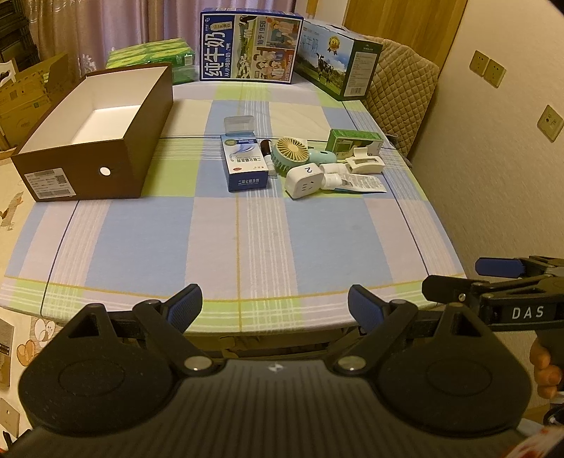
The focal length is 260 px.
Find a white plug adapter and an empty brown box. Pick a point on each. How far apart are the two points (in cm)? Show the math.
White plug adapter: pixel (303, 176), depth ≈ 40.3 cm
Empty brown box: pixel (102, 141), depth ≈ 29.5 cm
Difference across the image ≈ 28.6 cm
Depth difference = 40.3 − 29.5 = 10.8 cm
Straight-line distance = √(difference across the image² + depth difference²) = √(28.6² + 10.8²) = 30.6 cm
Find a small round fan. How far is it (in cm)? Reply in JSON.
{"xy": [293, 153], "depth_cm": 44.1}
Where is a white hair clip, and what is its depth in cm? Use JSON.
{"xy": [365, 164], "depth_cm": 48.5}
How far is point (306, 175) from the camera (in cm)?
40.5
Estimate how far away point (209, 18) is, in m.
0.530
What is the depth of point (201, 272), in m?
0.326
